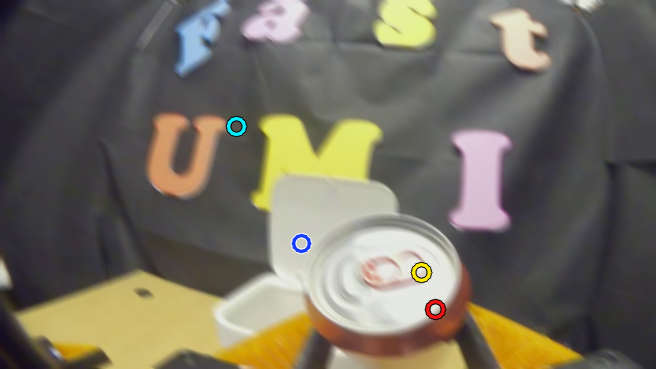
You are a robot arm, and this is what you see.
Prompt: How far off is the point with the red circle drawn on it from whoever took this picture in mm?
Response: ~86 millimeters

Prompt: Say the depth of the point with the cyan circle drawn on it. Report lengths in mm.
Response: ~865 millimeters

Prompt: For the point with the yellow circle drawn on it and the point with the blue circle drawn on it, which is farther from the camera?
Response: The point with the blue circle drawn on it

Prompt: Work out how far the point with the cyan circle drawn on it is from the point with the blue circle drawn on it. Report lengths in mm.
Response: ~574 millimeters

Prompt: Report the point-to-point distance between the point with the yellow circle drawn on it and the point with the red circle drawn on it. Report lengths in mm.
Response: ~17 millimeters

